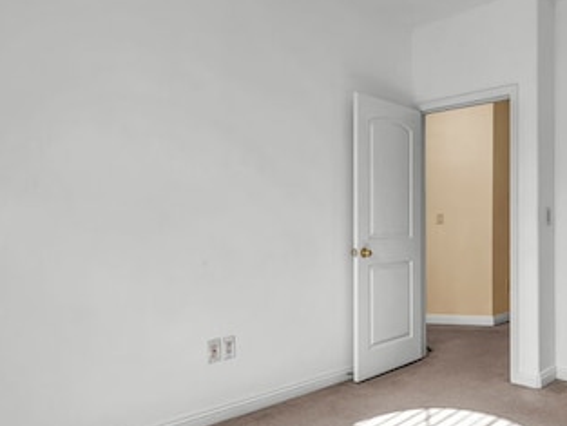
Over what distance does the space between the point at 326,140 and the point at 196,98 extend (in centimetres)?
101

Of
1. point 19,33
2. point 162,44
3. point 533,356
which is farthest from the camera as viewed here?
point 533,356

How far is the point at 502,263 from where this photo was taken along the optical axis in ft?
18.8

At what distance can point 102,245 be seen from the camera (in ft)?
8.64

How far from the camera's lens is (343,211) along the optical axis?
3741 millimetres

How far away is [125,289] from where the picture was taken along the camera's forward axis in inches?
106

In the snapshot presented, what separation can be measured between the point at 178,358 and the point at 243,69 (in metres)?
1.65

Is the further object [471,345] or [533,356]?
[471,345]

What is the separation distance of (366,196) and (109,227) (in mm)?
1788

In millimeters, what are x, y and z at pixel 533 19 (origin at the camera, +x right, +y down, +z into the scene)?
(1679, -1298, 3435)

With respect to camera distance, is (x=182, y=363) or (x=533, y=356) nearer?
(x=182, y=363)

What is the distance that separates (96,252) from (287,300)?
1.23m

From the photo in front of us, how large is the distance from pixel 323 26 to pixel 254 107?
873 millimetres

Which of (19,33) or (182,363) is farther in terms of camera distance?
(182,363)

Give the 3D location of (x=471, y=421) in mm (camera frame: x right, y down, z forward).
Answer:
(1051, 1157, 2867)

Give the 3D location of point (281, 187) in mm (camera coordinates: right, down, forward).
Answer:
(4, -157, 3372)

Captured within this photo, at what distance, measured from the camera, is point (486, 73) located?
147 inches

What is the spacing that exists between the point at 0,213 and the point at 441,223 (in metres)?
4.62

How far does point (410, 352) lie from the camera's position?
4.11 m

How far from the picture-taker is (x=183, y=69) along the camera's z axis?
294cm

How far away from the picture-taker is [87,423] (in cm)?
258

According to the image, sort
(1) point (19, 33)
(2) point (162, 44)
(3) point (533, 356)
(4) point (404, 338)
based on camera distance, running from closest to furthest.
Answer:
(1) point (19, 33) < (2) point (162, 44) < (3) point (533, 356) < (4) point (404, 338)

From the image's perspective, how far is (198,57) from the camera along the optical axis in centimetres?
300
